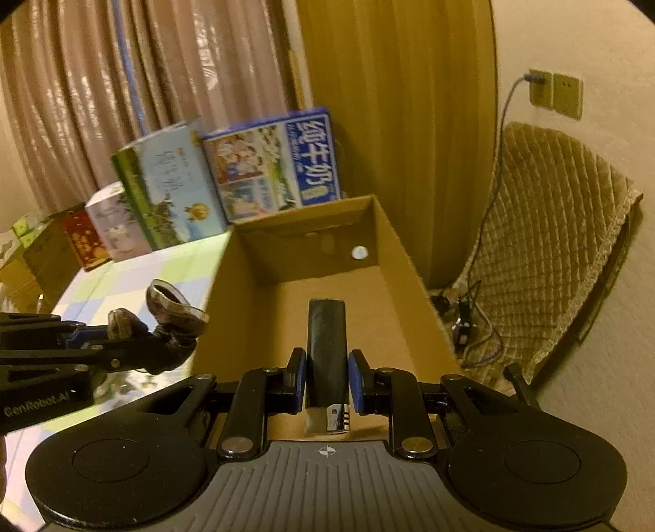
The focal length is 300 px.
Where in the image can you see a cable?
(503, 131)

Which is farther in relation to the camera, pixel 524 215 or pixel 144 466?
pixel 524 215

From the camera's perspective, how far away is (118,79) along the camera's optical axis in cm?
102.9

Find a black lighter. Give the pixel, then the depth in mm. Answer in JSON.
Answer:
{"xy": [326, 348], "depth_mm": 138}

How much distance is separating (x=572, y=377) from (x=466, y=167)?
2.097 ft

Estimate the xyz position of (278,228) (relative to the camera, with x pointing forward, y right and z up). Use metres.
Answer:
(0.446, -0.070, 0.081)

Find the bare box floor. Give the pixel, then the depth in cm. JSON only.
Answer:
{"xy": [339, 286], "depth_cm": 48.7}

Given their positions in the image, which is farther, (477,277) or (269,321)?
(477,277)

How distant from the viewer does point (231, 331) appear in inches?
13.75

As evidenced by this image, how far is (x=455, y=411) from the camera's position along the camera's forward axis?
0.232 ft

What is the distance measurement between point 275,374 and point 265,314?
374mm

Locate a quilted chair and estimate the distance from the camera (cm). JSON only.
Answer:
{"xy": [553, 241], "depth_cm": 50.5}

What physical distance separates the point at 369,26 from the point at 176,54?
112.0 centimetres

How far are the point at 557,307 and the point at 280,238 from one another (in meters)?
0.556

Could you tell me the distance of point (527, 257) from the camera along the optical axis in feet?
1.972

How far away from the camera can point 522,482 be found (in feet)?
0.129

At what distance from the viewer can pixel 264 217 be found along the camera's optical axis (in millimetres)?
434

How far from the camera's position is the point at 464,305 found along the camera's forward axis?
74.0 cm

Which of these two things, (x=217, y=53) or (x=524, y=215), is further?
(x=217, y=53)

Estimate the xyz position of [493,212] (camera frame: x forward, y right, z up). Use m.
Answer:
(0.716, 0.443, 0.189)

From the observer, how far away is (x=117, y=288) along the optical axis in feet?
1.951
